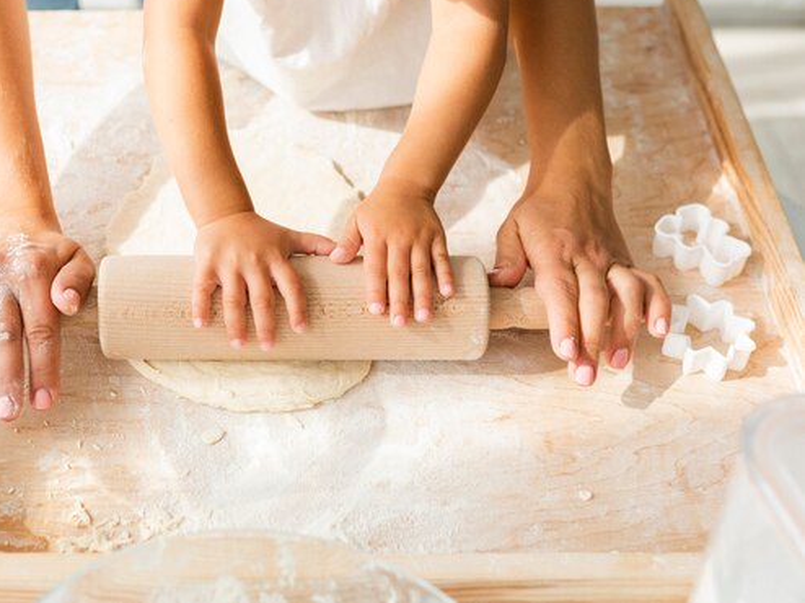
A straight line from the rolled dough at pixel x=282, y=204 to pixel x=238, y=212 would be 0.091 meters long.
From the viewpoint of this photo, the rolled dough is 1.247 meters away.
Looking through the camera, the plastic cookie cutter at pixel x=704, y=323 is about 1.167 meters away.
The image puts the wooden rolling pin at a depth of 1.111 meters.
